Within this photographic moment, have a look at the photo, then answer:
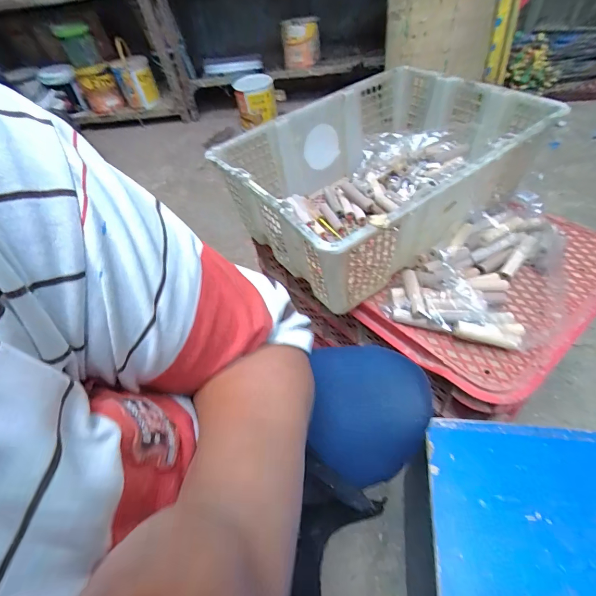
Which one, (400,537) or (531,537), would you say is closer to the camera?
(531,537)

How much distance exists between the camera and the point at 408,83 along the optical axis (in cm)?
72.2

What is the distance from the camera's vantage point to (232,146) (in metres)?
0.619

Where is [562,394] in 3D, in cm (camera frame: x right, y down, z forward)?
(56.3, 20.5, 71.1)

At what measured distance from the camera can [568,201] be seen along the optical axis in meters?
1.051

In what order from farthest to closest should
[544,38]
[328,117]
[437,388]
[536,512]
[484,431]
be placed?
[544,38] > [328,117] > [437,388] > [484,431] > [536,512]

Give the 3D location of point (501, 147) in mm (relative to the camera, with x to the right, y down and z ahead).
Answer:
(285, -208, 485)

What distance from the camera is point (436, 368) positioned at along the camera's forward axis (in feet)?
1.534

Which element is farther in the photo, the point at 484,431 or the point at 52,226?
the point at 484,431

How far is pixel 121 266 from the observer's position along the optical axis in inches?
5.92

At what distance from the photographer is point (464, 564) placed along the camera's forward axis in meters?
0.324

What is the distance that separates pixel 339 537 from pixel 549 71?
203.3cm

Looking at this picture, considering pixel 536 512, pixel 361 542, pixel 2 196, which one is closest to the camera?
pixel 2 196

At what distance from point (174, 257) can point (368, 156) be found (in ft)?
2.094

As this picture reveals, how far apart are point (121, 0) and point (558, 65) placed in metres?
1.872

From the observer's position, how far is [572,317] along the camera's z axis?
48.7 cm

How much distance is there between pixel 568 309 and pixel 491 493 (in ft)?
0.982

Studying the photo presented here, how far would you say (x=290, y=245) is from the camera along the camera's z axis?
1.769ft

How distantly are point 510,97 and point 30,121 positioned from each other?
28.27 inches

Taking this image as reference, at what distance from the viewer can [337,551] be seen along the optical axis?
0.568 meters

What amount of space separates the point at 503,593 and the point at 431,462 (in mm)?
124

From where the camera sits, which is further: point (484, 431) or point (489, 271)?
point (489, 271)

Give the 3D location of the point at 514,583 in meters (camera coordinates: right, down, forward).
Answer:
(0.206, 0.272, 0.310)
